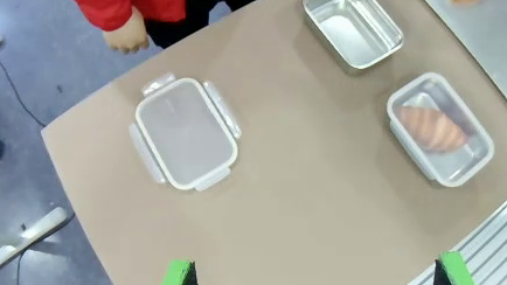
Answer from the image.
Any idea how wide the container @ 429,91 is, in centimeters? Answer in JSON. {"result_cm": 19.5}
